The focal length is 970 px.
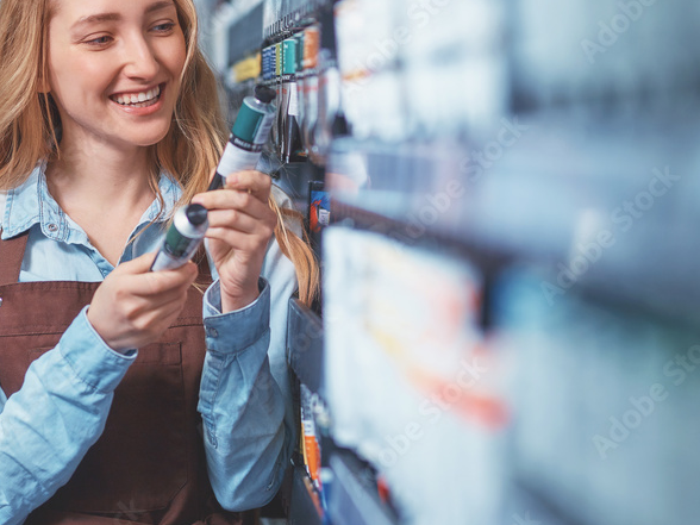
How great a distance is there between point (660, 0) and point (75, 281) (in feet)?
3.51

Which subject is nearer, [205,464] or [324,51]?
[324,51]

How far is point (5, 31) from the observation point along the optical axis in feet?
4.85

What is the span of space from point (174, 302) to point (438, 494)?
0.52m

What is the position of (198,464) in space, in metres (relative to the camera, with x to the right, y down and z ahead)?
(-0.24, 0.32, 1.53)

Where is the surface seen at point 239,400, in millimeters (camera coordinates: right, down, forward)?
(-161, 202, 1420)

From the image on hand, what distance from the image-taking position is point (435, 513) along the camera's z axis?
80 cm

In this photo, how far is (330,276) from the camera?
122 cm

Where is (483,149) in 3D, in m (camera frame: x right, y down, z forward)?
(0.09, -0.08, 0.69)

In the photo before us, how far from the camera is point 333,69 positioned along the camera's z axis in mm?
1166

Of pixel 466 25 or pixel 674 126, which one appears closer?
pixel 674 126

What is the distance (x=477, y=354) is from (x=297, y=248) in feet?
2.46

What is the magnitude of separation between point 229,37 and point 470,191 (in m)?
1.92

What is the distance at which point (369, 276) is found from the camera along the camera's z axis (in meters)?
1.03

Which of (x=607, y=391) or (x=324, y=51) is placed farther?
(x=324, y=51)

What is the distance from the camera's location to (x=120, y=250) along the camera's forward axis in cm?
156

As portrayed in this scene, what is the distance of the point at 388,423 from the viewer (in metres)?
0.95

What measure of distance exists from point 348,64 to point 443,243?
15.2 inches

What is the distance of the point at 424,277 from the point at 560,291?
219 millimetres

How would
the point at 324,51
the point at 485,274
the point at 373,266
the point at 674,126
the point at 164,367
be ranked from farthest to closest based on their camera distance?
the point at 164,367
the point at 324,51
the point at 373,266
the point at 485,274
the point at 674,126

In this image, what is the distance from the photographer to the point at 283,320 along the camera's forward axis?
1563 mm

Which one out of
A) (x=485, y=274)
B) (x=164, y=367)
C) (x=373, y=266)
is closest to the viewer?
(x=485, y=274)

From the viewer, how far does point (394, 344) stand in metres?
0.93
